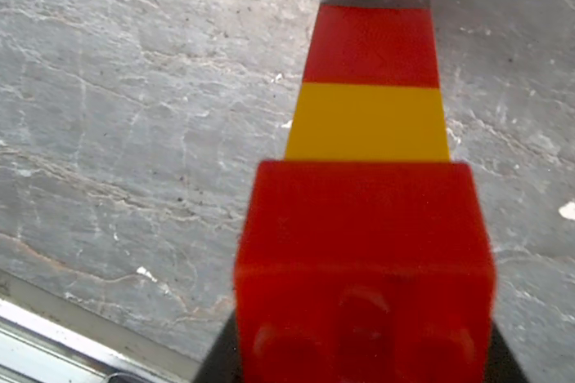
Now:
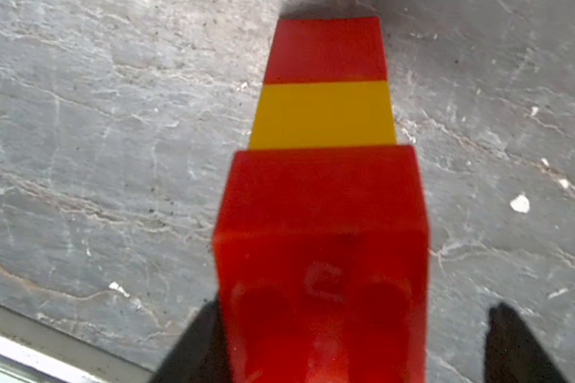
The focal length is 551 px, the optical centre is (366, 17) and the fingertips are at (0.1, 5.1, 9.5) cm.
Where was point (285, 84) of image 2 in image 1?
[325, 84]
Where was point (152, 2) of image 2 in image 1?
out of view
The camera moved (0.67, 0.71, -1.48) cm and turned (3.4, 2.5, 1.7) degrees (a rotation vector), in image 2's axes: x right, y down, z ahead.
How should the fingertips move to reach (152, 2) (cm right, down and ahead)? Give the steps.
In image 1: out of view, so can't triangulate
Depth ≈ 17.0 cm
Right of the camera = (x - centre x) · depth / focal length = (152 - 366) · 17.0 / 551 = -6.6 cm
Down from the camera = (y - centre y) · depth / focal length = (2 - 17) · 17.0 / 551 = -0.5 cm
From the fingertips = (right, down, depth) - fingertips = (-6.6, -0.5, 17.0) - (0.1, 5.1, 9.5) = (-6.7, -5.6, 7.5) cm
Between the fingers? no
